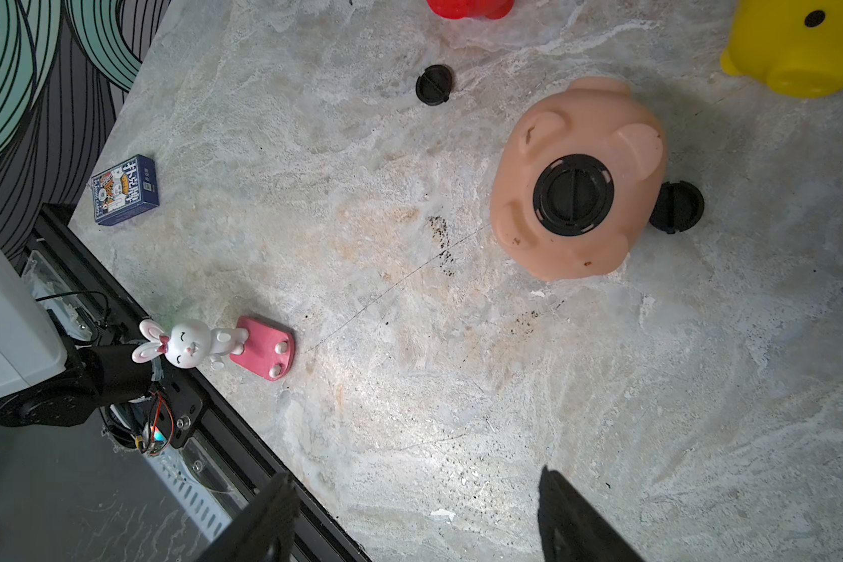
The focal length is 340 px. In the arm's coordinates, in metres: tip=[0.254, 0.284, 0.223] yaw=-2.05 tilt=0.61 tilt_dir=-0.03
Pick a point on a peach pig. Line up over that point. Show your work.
Peach pig: pixel (591, 256)
Where the gripper would land: (481, 379)
Error right in the picture ≈ 0.073 m
Error up in the picture ≈ 0.083 m
Picture right, in the arm's axes = (cos(yaw), sin(yaw)) = (cos(-2.05), sin(-2.05)) = (-0.461, -0.887)
Picture up, in the arm's axes = (-sin(yaw), cos(yaw)) = (0.887, -0.461)
Move = error right × picture right + error up × picture up = 0.073 × (-0.461, -0.887) + 0.083 × (0.887, -0.461) = (0.040, -0.103) m
New position = tip + move = (0.254, 0.284) + (0.040, -0.103) = (0.294, 0.181) m
Length of the move = √(0.040² + (-0.103)²) = 0.110 m
Already lined up (within 0.02 m)? 0.110 ≥ 0.02, so no
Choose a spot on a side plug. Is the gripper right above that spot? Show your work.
Side plug: pixel (676, 207)
Where the gripper would land: (481, 379)
Error right in the picture ≈ 0.149 m
Error up in the picture ≈ 0.129 m
Picture right, in the arm's axes = (cos(yaw), sin(yaw)) = (cos(-2.05), sin(-2.05)) = (-0.461, -0.887)
Picture up, in the arm's axes = (-sin(yaw), cos(yaw)) = (0.887, -0.461)
Move = error right × picture right + error up × picture up = 0.149 × (-0.461, -0.887) + 0.129 × (0.887, -0.461) = (0.046, -0.192) m
New position = tip + move = (0.254, 0.284) + (0.046, -0.192) = (0.300, 0.092) m
Length of the move = √(0.046² + (-0.192)²) = 0.197 m
Lined up (within 0.02 m)? 0.197 ≥ 0.02, so no
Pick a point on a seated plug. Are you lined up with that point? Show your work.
Seated plug: pixel (573, 195)
Where the gripper would land: (481, 379)
Error right in the picture ≈ 0.063 m
Error up in the picture ≈ 0.116 m
Picture right, in the arm's axes = (cos(yaw), sin(yaw)) = (cos(-2.05), sin(-2.05)) = (-0.461, -0.887)
Picture up, in the arm's axes = (-sin(yaw), cos(yaw)) = (0.887, -0.461)
Move = error right × picture right + error up × picture up = 0.063 × (-0.461, -0.887) + 0.116 × (0.887, -0.461) = (0.074, -0.109) m
New position = tip + move = (0.254, 0.284) + (0.074, -0.109) = (0.328, 0.175) m
Length of the move = √(0.074² + (-0.109)²) = 0.132 m
Lined up (within 0.02 m)? 0.132 ≥ 0.02, so no
